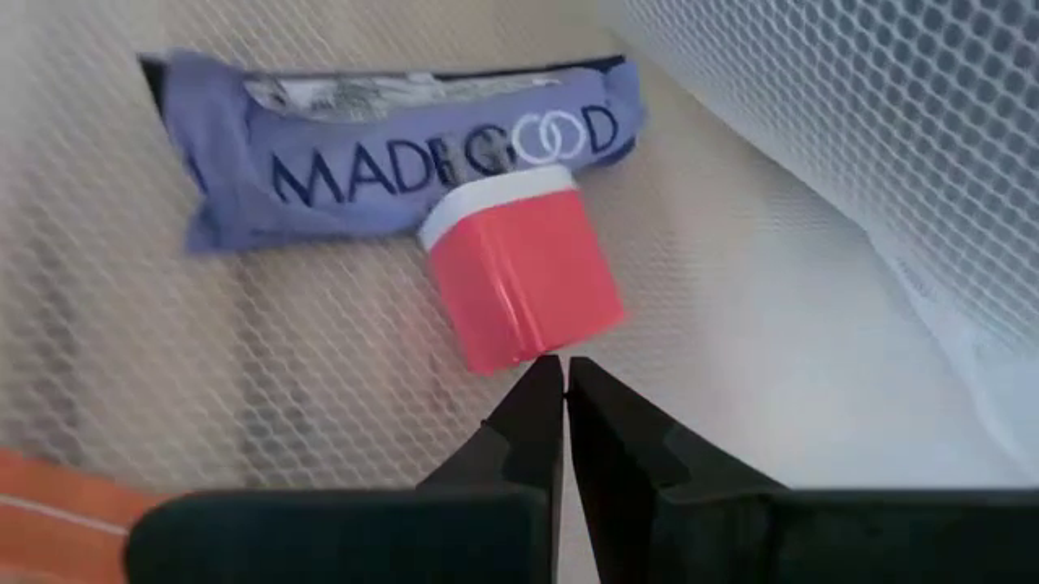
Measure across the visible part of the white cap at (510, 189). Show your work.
Actual size ≈ 3.5 cm
Endpoints: (421, 227), (563, 167)
Size in pixels = √((563 − 421)² + (227 − 167)²) = 154 px
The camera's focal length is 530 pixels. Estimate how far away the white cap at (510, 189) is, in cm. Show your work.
Distance = focal length × actual size ÷ size in pixels = 530 × 3.5 ÷ 154 = 12.0 cm
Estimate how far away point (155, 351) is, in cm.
10.2
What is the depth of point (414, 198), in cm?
11.7
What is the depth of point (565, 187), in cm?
11.9
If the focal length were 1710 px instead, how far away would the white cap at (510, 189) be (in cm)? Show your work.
Distance = focal length × actual size ÷ size in pixels = 1710 × 3.5 ÷ 154 = 38.9 cm
